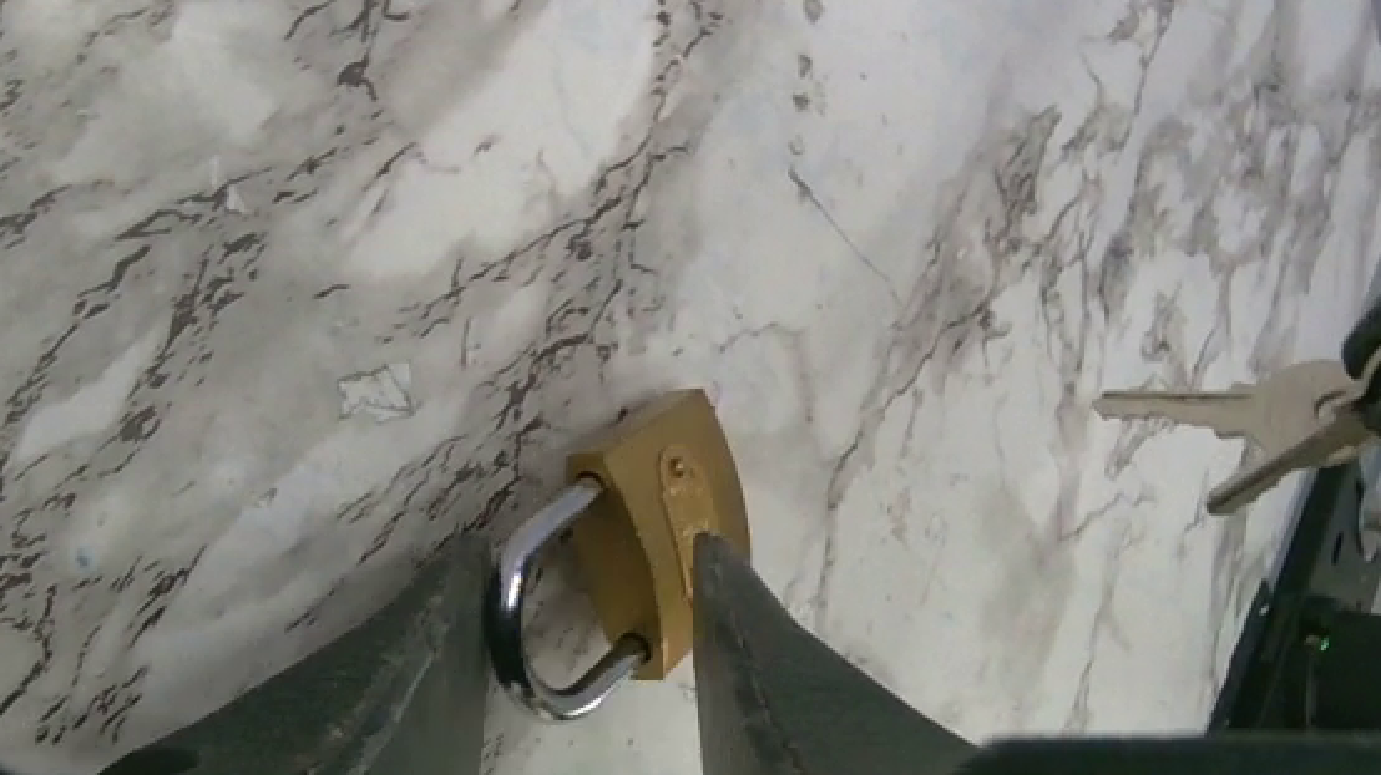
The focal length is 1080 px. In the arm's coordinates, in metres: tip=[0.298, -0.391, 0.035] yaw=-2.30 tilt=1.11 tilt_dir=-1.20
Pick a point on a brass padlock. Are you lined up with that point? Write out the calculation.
Brass padlock: at (651, 494)
Where the gripper would land if it went straight down: (554, 554)
Offset right in the picture ≈ 0.017 m
Offset up in the picture ≈ 0.008 m
Picture right, in the arm's axes = (cos(yaw), sin(yaw)) = (cos(-2.30), sin(-2.30)) = (-0.666, -0.746)
Picture up, in the arm's axes = (-sin(yaw), cos(yaw)) = (0.746, -0.666)
Move = offset right × picture right + offset up × picture up = 0.017 × (-0.666, -0.746) + 0.008 × (0.746, -0.666) = (-0.005, -0.018) m
Target = tip + move = (0.298, -0.391) + (-0.005, -0.018) = (0.293, -0.409) m
Length of the move = √((-0.005)² + (-0.018)²) = 0.019 m
Lined up (within 0.02 m)? 0.019 < 0.02, so yes
